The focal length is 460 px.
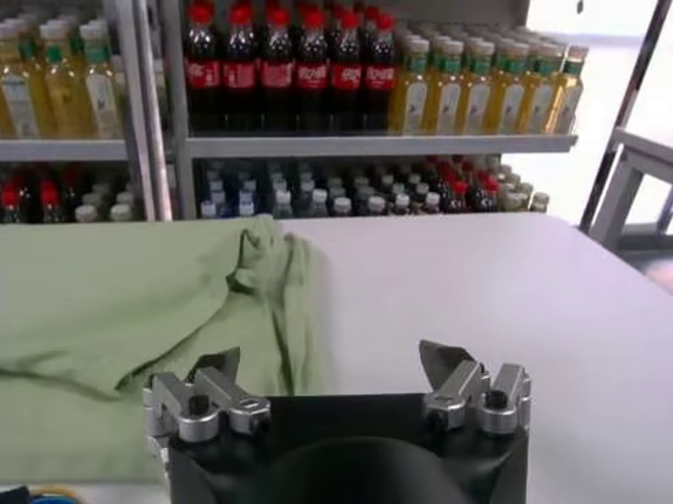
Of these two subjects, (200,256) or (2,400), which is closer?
(2,400)

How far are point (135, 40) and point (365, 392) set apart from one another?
673mm

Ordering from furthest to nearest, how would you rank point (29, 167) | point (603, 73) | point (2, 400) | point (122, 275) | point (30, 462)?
point (603, 73), point (29, 167), point (122, 275), point (2, 400), point (30, 462)

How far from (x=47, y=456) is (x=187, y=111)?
2.564 ft

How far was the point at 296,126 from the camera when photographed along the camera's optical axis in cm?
95.4

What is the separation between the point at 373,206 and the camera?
1043 mm

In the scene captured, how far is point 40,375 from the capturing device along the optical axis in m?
0.255

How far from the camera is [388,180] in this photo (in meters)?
1.160

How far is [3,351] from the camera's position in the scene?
268 mm

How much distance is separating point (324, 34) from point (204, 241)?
2.155ft

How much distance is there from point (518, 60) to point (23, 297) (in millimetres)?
997

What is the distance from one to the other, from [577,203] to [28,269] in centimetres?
191.3

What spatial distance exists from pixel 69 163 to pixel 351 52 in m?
0.699

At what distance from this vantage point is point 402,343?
0.307 meters

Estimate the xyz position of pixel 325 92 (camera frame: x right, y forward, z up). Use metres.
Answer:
(-0.024, 0.930, 0.326)

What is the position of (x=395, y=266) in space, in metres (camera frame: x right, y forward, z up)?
(0.050, 0.391, -0.012)

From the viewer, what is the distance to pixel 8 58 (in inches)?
30.92

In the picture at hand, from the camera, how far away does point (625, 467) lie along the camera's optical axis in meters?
0.235

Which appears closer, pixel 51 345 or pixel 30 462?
pixel 30 462

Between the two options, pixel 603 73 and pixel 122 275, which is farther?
pixel 603 73

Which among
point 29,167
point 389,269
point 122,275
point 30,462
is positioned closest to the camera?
point 30,462

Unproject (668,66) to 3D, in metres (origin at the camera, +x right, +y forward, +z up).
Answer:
(1.247, 1.747, 0.699)

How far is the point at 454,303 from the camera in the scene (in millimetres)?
351
